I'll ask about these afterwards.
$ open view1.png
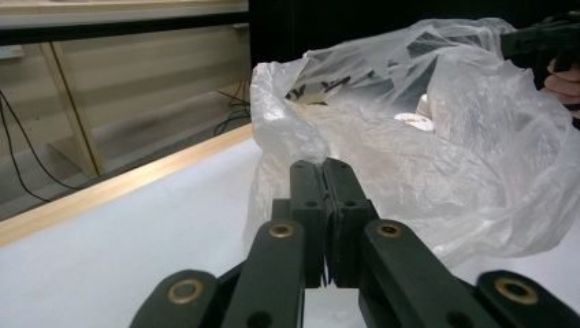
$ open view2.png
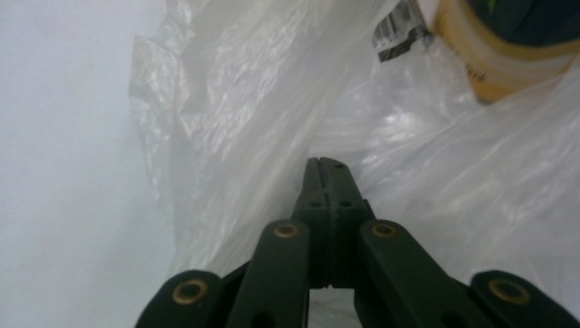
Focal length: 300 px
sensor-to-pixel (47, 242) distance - 131 millimetres
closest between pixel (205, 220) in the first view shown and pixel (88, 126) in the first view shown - pixel (205, 220) in the first view shown
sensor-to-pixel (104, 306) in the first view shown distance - 258 millimetres
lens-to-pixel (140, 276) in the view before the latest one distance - 284 millimetres
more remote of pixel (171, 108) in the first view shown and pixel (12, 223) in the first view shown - pixel (171, 108) in the first view shown
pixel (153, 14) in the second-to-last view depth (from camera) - 1082 millimetres
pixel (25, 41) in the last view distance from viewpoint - 166 millimetres
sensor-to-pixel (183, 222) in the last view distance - 107 millimetres
